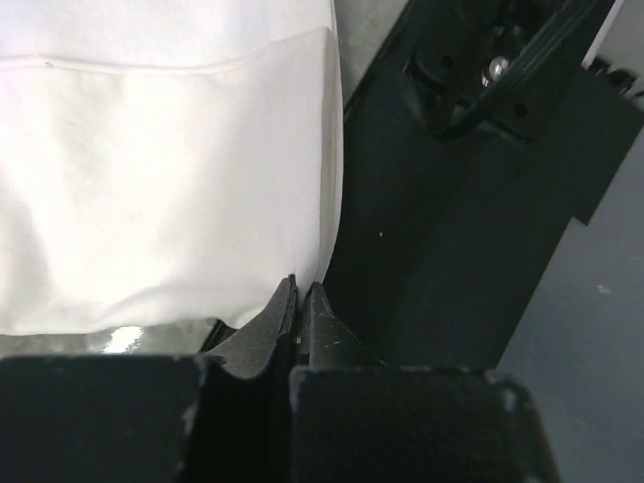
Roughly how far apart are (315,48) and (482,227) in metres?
0.107

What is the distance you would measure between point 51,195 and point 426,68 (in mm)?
170

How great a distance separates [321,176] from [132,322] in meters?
0.098

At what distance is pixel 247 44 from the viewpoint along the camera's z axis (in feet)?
0.557

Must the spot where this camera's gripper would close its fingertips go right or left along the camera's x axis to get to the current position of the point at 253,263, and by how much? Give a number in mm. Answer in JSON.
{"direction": "left", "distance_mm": 21}

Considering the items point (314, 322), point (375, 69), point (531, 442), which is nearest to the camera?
point (531, 442)

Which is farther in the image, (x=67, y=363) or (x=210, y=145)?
(x=210, y=145)

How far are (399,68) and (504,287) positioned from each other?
11.1 centimetres

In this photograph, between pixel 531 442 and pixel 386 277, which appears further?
pixel 386 277

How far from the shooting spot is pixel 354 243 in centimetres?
17.5

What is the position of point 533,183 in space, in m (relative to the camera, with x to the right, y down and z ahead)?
(0.100, -0.028, 0.183)

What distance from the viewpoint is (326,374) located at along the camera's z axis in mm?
33

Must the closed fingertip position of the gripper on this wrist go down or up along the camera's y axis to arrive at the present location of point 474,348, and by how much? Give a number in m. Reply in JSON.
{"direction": "down", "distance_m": 0.030}

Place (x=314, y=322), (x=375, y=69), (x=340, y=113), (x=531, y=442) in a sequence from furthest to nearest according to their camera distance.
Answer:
(x=375, y=69)
(x=340, y=113)
(x=314, y=322)
(x=531, y=442)

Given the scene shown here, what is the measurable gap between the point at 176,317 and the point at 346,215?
8.4 cm

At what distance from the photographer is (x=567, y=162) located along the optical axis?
0.185m

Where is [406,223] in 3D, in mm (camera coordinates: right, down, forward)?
(38, -9, 177)

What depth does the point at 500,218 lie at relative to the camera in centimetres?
18.1

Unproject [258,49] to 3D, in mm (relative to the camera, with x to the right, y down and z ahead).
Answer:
(-27, -84, 168)

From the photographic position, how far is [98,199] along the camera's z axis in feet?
0.537

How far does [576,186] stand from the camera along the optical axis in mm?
185

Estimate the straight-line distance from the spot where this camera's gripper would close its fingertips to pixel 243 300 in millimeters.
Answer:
29

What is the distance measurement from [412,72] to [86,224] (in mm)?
158

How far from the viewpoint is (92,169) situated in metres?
0.164

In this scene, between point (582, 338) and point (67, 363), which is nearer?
point (67, 363)

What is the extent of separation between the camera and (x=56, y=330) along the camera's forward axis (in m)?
0.160

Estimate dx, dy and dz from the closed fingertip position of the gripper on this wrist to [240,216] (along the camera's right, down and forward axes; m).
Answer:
(-0.027, -0.029, 0.014)
